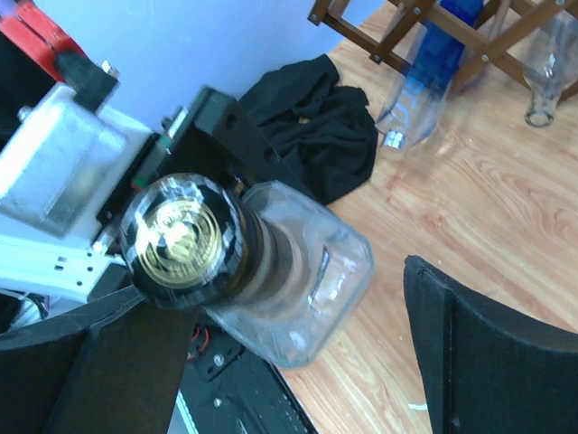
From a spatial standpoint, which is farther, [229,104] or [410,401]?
[410,401]

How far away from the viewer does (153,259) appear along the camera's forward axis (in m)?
0.087

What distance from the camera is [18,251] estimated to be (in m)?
0.427

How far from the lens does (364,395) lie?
0.426 meters

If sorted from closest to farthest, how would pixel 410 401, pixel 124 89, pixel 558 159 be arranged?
pixel 410 401 → pixel 558 159 → pixel 124 89

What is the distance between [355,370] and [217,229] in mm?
408

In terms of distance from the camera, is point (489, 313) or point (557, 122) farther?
point (557, 122)

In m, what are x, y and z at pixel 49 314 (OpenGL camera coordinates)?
(-0.421, -0.171, -0.713)

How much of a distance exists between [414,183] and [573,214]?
0.191 metres

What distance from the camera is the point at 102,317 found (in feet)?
0.294

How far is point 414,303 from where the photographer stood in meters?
0.132

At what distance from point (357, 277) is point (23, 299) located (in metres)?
0.804

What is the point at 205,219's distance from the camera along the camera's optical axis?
0.284 ft

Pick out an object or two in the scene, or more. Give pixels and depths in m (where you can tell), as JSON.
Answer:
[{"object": "blue bottle", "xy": [439, 54], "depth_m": 0.487}, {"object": "rack", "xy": [499, 41], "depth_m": 0.438}, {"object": "clear bottle", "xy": [553, 68]}]

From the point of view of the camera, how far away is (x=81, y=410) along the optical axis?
0.078m

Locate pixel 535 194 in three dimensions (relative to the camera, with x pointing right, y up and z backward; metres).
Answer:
(0.296, 0.027, -0.443)

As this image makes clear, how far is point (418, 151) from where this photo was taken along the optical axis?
54.8cm

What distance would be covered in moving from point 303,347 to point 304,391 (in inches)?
13.52
